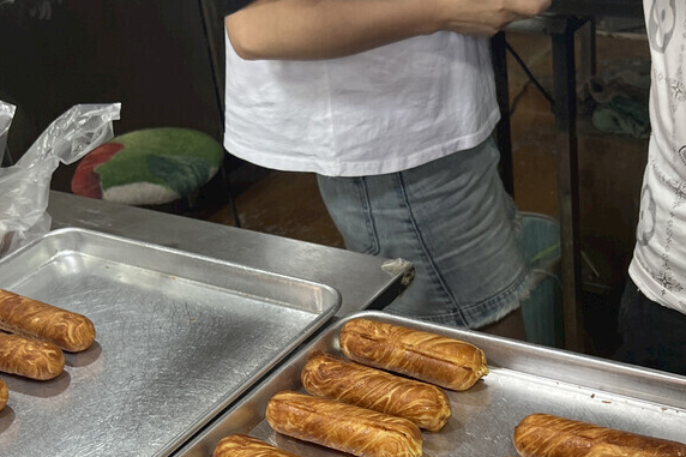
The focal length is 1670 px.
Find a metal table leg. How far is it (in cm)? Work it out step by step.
Pixel: (569, 180)
Endpoints: (564, 20), (573, 349)
Span in pixels = sqrt((573 - 564)^2 + (349 - 20)^2) = 329 px
Real span: about 59.9 cm
Distance = focal length * real span / span in pixels = 1670 * 59.9 / 329 = 304.1 cm
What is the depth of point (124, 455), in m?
1.983
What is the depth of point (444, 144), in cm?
252.0
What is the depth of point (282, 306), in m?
2.159
